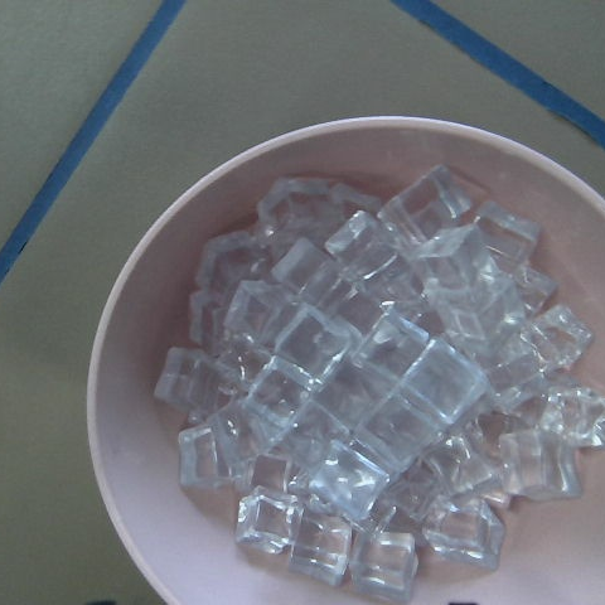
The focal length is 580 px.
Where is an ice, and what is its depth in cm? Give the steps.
Position in the image: (322, 541)
Edge pixels: (314, 577), (328, 516)
Size in the image = sqrt((328 - 314)**2 + (577 - 516)**2) = 63 px
True size ~ 2.7 cm
Distance = focal length * true size / size in the image = 580 * 2.7 / 63 = 24.9 cm
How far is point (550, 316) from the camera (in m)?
0.229
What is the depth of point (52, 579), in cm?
33.4
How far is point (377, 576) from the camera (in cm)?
25.0
